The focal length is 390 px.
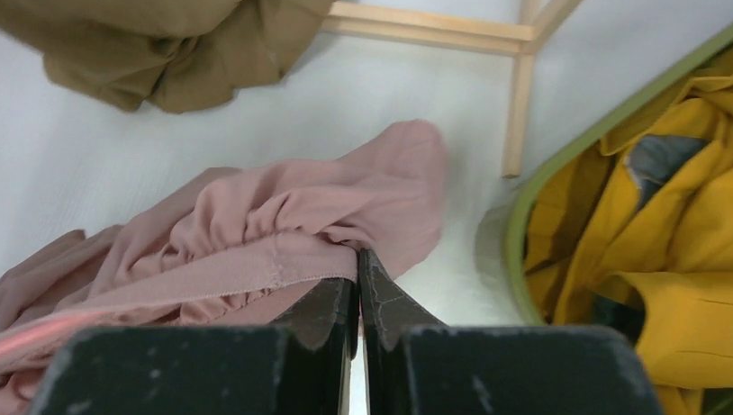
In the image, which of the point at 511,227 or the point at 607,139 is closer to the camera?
the point at 511,227

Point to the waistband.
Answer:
(278, 265)

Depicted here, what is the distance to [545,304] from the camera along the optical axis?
1.170 feet

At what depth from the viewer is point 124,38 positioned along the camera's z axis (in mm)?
295

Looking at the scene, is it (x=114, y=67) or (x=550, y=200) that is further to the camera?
(x=550, y=200)

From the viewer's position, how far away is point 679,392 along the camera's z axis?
0.298 meters

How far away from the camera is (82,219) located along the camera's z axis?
407 millimetres

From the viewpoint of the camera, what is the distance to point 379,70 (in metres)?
0.419

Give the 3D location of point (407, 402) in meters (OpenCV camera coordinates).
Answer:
(0.003, 0.017, 0.033)

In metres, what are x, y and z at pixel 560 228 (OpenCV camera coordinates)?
(0.188, 0.020, 0.379)

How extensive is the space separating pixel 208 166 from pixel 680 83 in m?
0.441

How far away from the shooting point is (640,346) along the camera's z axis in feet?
0.848

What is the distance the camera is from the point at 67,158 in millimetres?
411

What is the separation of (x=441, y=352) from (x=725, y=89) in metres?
0.431

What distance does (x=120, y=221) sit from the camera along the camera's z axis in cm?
40.6

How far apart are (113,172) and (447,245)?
1.187 ft

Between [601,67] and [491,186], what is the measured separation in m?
0.177

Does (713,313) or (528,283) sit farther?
(528,283)
